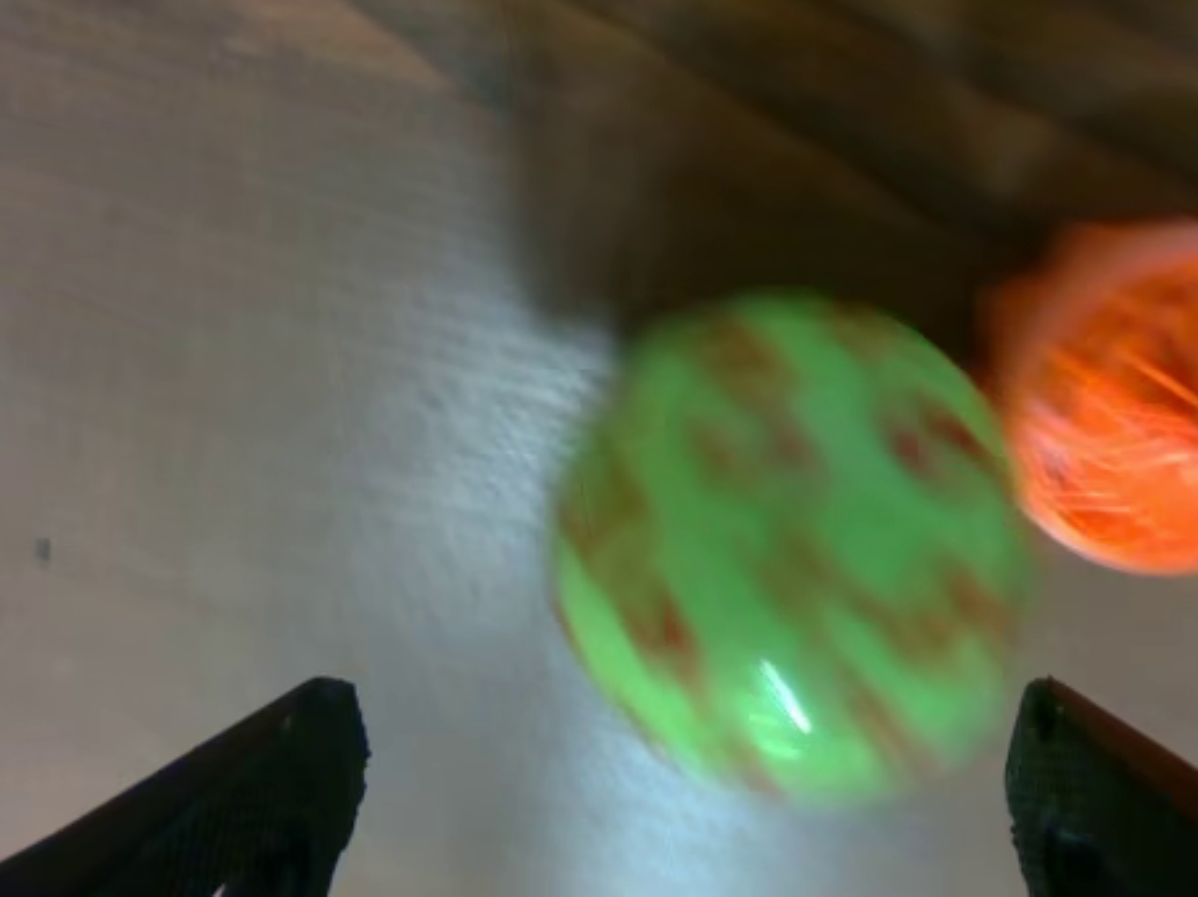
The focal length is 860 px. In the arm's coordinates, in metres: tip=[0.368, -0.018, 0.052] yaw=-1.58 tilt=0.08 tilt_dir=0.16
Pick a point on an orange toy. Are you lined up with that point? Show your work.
Orange toy: at (1188, 354)
Where the gripper would land: (662, 698)
Offset right in the image ≈ 0.070 m
Offset up in the image ≈ 0.034 m
Image right, in the arm's axes = (cos(yaw), sin(yaw)) = (cos(-1.58), sin(-1.58)) = (-0.009, -1.000)
Image up, in the arm's axes = (-sin(yaw), cos(yaw)) = (1.000, -0.009)
Move = offset right × image right + offset up × image up = 0.070 × (-0.009, -1.000) + 0.034 × (1.000, -0.009) = (0.033, -0.070) m
New position = tip + move = (0.368, -0.018) + (0.033, -0.070) = (0.401, -0.088) m
Length of the move = √(0.033² + (-0.070)²) = 0.077 m
Lined up (within 0.02 m)? 0.077 ≥ 0.02, so no
